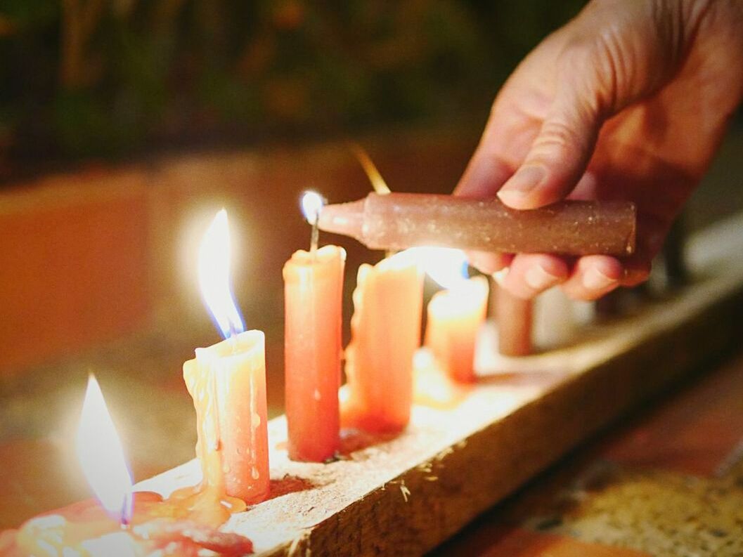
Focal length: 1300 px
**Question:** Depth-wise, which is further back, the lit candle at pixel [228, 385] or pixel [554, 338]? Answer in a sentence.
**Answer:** That's pixel [554, 338].

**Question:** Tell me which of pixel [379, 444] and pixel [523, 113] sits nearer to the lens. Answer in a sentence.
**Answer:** The closer one is pixel [379, 444].

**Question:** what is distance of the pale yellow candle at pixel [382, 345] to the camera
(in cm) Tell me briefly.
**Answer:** Looks like 51.9 cm.

